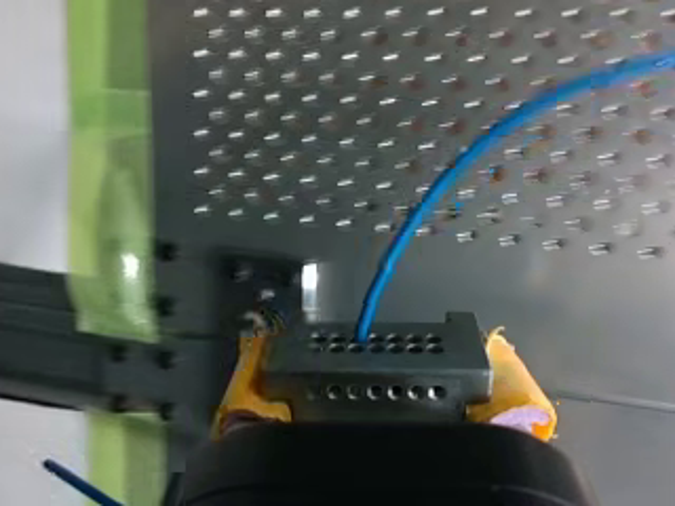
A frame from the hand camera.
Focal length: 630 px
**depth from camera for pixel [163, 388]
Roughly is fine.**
roughly 0.36 meters

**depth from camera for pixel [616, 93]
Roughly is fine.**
roughly 0.27 meters

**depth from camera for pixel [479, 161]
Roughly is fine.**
roughly 0.29 meters

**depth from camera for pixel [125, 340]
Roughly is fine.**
roughly 0.36 meters

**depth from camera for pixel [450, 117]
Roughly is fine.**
roughly 0.30 meters

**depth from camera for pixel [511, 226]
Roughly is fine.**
roughly 0.29 meters

